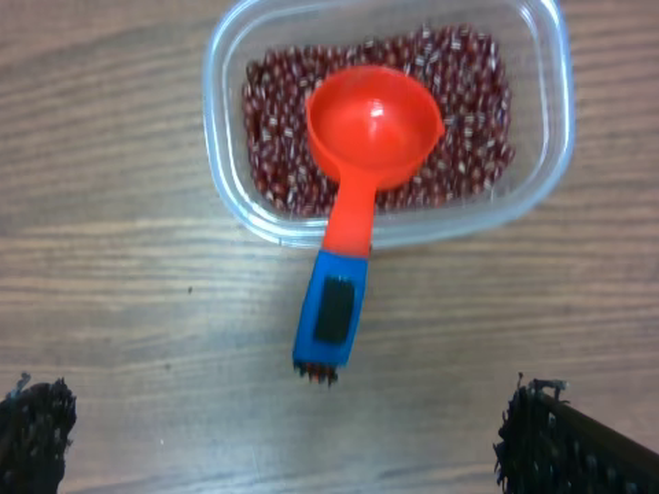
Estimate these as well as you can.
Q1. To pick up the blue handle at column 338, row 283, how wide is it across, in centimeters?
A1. 2.3 centimeters

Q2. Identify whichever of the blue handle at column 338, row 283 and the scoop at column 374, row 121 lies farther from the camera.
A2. the scoop

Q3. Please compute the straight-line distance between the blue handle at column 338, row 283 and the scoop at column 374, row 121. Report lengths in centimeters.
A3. 10.3 centimeters

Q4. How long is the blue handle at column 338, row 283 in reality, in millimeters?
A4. 44 millimeters

